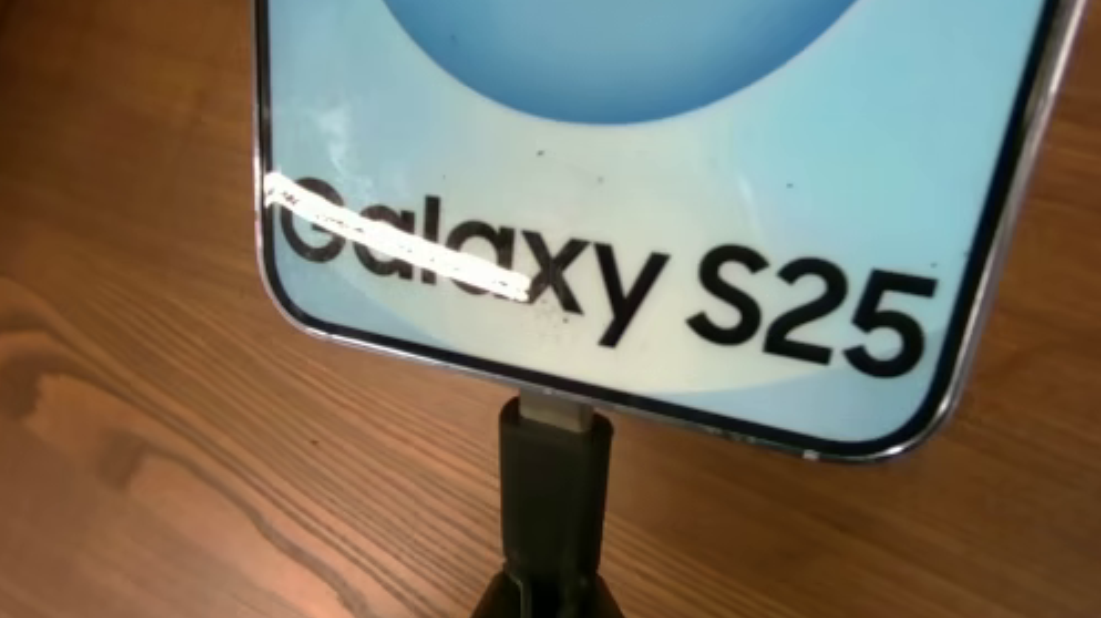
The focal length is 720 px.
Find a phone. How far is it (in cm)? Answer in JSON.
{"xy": [712, 129], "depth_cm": 6.0}
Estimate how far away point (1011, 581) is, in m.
0.340
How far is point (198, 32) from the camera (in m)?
0.559
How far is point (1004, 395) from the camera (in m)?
0.351
